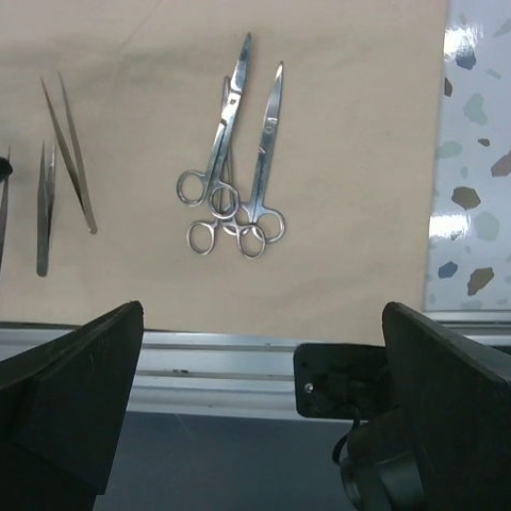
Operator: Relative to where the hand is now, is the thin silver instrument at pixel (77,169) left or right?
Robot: Left
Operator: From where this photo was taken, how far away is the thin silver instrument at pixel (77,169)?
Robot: 0.357 m
